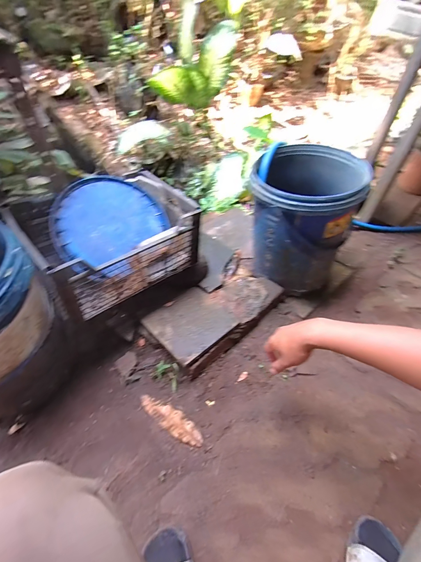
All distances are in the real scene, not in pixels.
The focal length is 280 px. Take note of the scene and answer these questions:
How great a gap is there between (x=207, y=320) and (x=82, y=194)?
18.87 inches

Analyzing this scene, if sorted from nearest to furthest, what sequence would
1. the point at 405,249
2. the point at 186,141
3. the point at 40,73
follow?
the point at 405,249, the point at 186,141, the point at 40,73

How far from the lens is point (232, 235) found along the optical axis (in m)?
1.184

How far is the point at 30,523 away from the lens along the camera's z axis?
0.805 ft

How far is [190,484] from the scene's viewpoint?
610mm

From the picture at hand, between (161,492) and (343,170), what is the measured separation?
0.898 meters

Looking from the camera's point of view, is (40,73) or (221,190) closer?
(221,190)

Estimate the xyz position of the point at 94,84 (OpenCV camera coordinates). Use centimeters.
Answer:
(-94.4, -159.5, 230.5)

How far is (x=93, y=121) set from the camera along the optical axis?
2.236 metres

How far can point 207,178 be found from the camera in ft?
5.720

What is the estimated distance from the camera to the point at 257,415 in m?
0.688

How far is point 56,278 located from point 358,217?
106.8 cm

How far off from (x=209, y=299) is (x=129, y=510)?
0.523 m

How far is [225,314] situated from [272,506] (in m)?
0.439

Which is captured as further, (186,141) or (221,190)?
(186,141)

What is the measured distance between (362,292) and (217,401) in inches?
22.71

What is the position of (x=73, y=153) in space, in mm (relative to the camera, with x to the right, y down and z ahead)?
(-1109, -1033, 2288)

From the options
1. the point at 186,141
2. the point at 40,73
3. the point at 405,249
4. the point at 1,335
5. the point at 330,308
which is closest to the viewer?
the point at 1,335

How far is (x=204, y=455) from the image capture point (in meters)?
0.645

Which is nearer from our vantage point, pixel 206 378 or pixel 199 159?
pixel 206 378

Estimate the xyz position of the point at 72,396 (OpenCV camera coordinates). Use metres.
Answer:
(-0.355, 0.297, 0.729)

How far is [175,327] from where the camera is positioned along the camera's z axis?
770mm

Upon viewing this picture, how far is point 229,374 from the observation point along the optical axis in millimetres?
742
